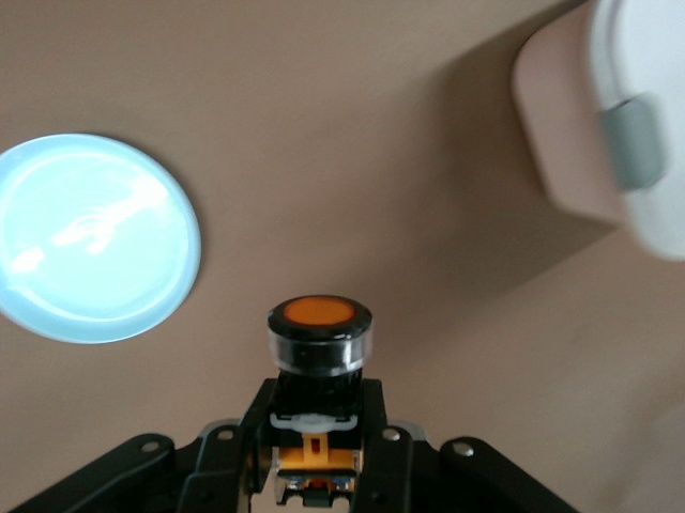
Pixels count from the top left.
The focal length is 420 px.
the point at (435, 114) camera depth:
42 cm
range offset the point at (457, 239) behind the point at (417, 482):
35 cm
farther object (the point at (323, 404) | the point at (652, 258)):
the point at (652, 258)
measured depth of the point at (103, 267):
38 cm
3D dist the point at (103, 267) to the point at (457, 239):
35 cm
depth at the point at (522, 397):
52 cm
